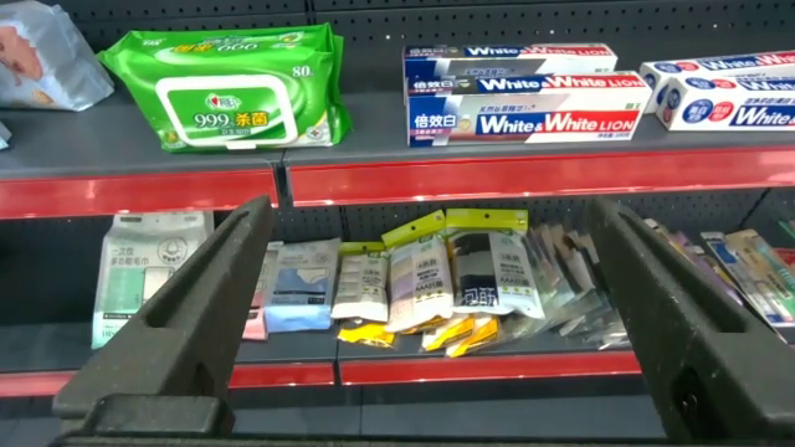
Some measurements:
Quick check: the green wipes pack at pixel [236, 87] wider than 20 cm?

No

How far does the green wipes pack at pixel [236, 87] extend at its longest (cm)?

Approx. 18.7 cm

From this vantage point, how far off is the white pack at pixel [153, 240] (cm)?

Approx. 74.4 cm

